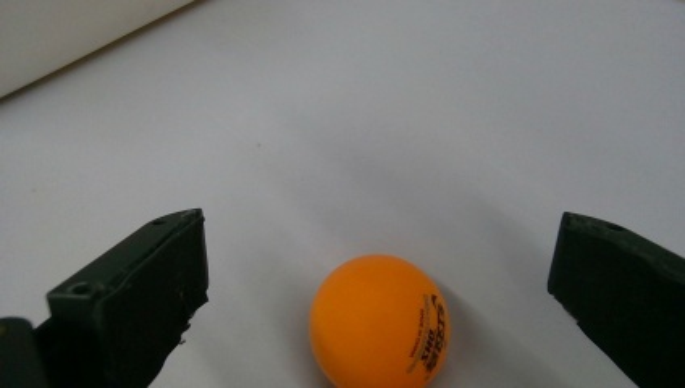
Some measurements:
The distance of pixel (296, 362) from the small orange plastic ball at pixel (380, 320) is about 4.4 cm.
Between pixel (23, 304) and the small orange plastic ball at pixel (380, 320), the one more in the foreground is the small orange plastic ball at pixel (380, 320).
Of the pair pixel (277, 345) and pixel (262, 55), the one farther out is pixel (262, 55).
distance from pixel (333, 80) to pixel (277, 345) is roughly 13.5 cm
From the camera's viewpoint, the closer of pixel (296, 362) and pixel (217, 219) is pixel (296, 362).
